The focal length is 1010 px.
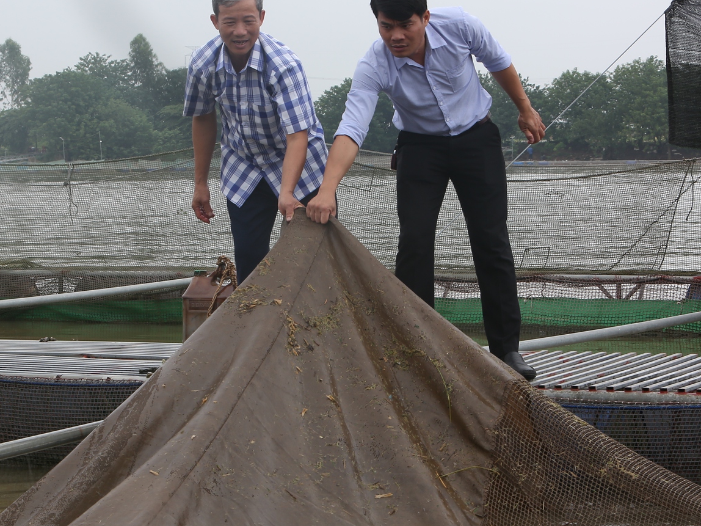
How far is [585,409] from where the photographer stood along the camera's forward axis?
447 centimetres

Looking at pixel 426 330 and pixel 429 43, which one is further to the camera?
pixel 429 43

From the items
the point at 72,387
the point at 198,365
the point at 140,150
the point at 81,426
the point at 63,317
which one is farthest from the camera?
the point at 140,150

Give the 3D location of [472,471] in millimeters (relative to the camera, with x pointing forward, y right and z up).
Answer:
(3111, 371, -637)

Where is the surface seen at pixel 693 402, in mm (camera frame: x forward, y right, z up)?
(4405, 1438, -592)

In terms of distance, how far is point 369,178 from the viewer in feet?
35.6

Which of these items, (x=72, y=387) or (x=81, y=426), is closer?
(x=81, y=426)

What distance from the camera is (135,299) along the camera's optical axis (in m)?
9.95

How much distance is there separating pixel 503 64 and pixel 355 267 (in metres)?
1.24

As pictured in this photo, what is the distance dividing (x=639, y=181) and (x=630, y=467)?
7.80 metres

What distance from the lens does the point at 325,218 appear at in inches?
136

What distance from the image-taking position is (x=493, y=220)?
4.12 meters

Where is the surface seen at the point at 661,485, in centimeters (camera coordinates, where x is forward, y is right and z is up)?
(303, 90, -65)

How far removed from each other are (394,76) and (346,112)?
0.98ft

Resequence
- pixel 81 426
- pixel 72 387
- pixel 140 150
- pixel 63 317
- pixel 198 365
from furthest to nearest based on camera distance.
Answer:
pixel 140 150 → pixel 63 317 → pixel 72 387 → pixel 81 426 → pixel 198 365

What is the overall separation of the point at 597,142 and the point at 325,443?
51143 millimetres

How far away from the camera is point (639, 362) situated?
18.6 ft

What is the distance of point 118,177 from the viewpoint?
11435 millimetres

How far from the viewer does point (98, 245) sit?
1146cm

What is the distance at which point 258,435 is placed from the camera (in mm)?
2936

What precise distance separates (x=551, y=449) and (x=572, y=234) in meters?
7.78

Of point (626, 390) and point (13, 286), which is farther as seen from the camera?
point (13, 286)

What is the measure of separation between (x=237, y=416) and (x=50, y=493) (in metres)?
0.60
